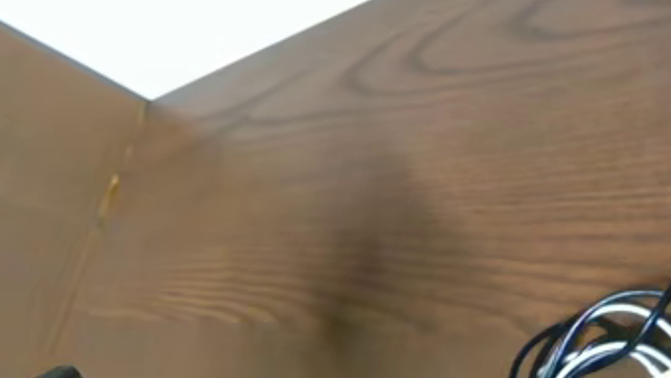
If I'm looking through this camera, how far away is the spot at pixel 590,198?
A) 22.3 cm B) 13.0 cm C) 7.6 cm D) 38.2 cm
D
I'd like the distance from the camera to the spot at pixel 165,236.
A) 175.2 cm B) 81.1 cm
B
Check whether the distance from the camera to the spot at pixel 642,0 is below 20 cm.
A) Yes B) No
B
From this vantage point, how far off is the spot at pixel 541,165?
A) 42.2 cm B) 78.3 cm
A
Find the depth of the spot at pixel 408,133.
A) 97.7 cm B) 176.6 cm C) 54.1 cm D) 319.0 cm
C
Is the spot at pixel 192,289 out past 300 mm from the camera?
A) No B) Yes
B
